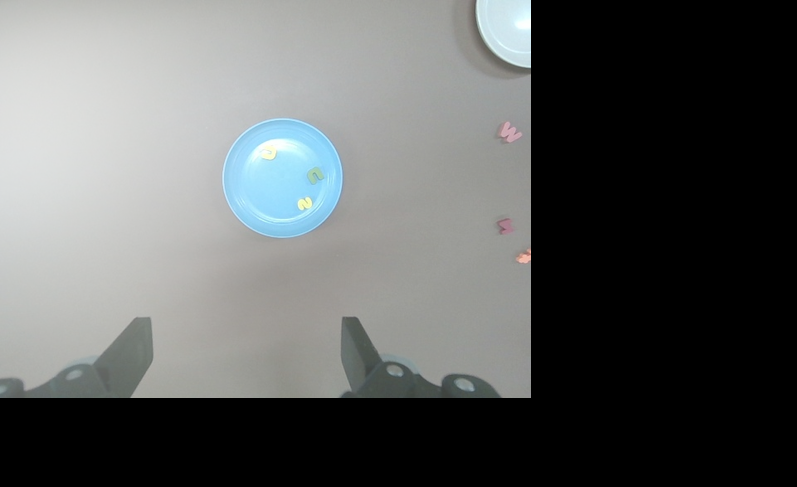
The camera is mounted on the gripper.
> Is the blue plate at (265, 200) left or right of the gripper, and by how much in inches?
0.2 inches right
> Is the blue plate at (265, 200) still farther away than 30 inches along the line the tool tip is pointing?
No
